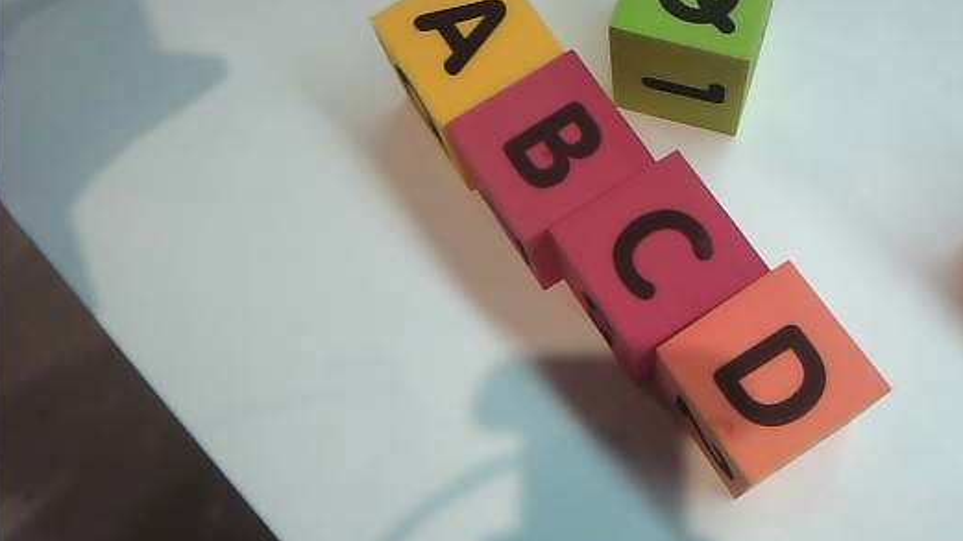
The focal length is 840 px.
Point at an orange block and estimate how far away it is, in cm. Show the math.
Pixel: (764, 377)
Edges: (719, 307), (813, 444)
Apparent size = sqrt((813 - 719)^2 + (444 - 307)^2) = 166 px
True size: about 4.9 cm
Distance from the camera = focal length * true size / apparent size = 840 * 4.9 / 166 = 24.8 cm
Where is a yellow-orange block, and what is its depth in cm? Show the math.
Pixel: (464, 36)
Edges: (410, 98), (535, 12)
Apparent size = sqrt((535 - 410)^2 + (98 - 12)^2) = 152 px
True size: about 5.1 cm
Distance from the camera = focal length * true size / apparent size = 840 * 5.1 / 152 = 28.2 cm
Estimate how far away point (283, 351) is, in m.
0.314
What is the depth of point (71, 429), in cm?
110.3
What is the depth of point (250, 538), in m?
1.057
